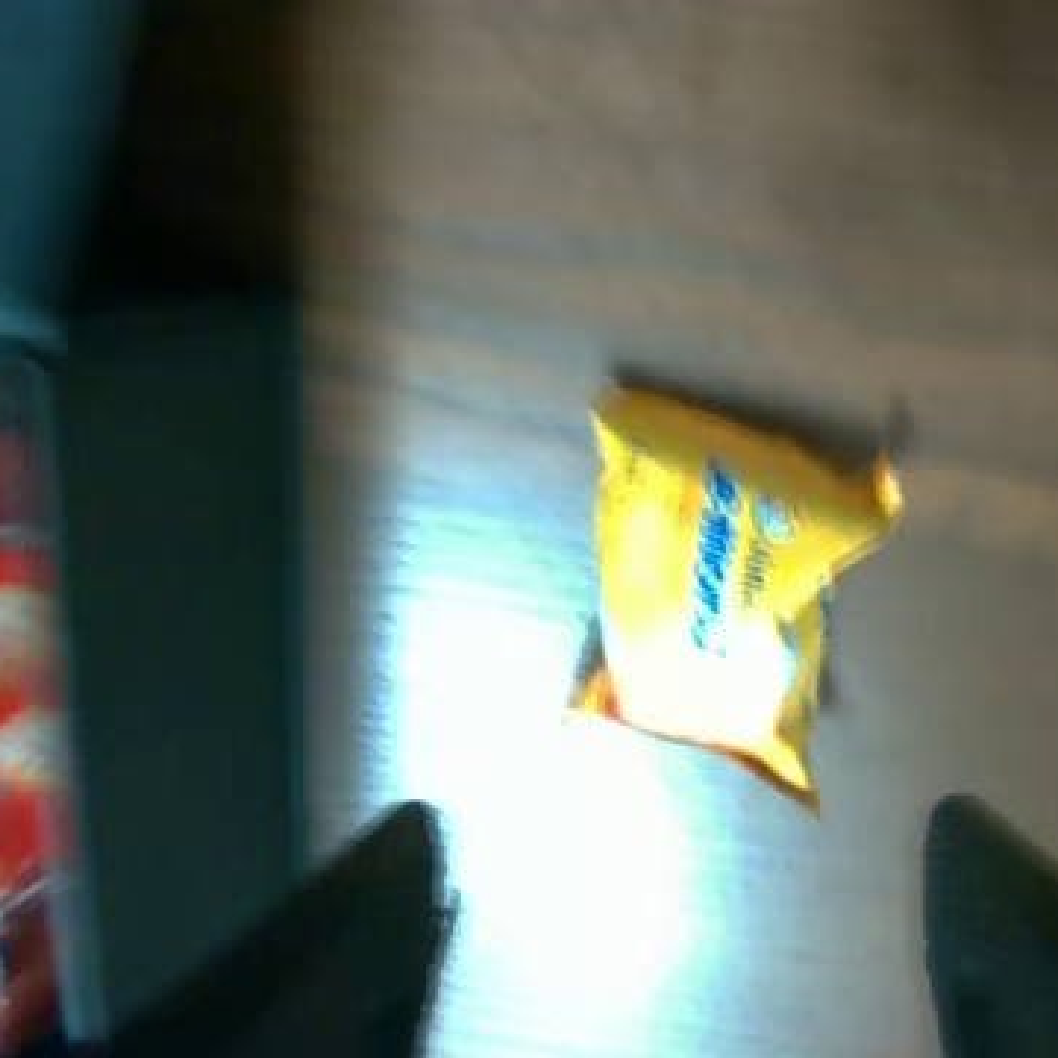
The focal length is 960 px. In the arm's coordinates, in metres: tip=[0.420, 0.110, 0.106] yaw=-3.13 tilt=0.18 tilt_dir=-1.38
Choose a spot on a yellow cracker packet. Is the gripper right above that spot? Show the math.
Yellow cracker packet: pixel (733, 524)
Going straight down, the gripper lands at: (687, 592)
Error right in the image ≈ 0.008 m
Error up in the image ≈ 0.013 m
Image right, in the arm's axes = (cos(yaw), sin(yaw)) = (cos(-3.13), sin(-3.13)) = (-1.000, -0.012)
Image up, in the arm's axes = (-sin(yaw), cos(yaw)) = (0.012, -1.000)
Move = error right * image right + error up * image up = 0.008 * (-1.000, -0.012) + 0.013 * (0.012, -1.000) = (-0.008, -0.013) m
New position = tip + move = (0.420, 0.110) + (-0.008, -0.013) = (0.412, 0.097) m
Length of the move = sqrt((-0.008)^2 + (-0.013)^2) = 0.015 m
Lined up (within 0.02 m)? 0.015 < 0.02, so yes
